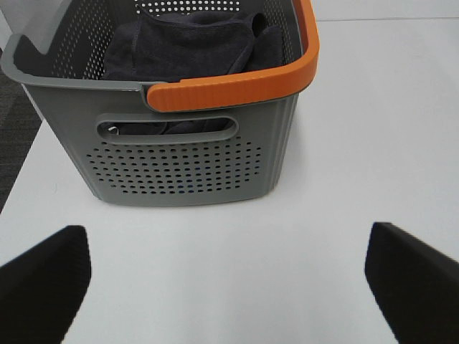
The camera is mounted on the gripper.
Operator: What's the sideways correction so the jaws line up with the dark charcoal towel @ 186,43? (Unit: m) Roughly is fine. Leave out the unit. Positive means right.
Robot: -0.05
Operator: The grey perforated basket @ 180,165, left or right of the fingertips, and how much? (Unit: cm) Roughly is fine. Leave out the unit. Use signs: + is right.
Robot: -4
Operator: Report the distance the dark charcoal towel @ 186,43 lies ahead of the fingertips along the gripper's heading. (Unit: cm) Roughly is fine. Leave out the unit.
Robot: 36
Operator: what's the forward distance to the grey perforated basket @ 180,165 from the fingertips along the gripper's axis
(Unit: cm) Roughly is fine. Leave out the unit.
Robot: 22
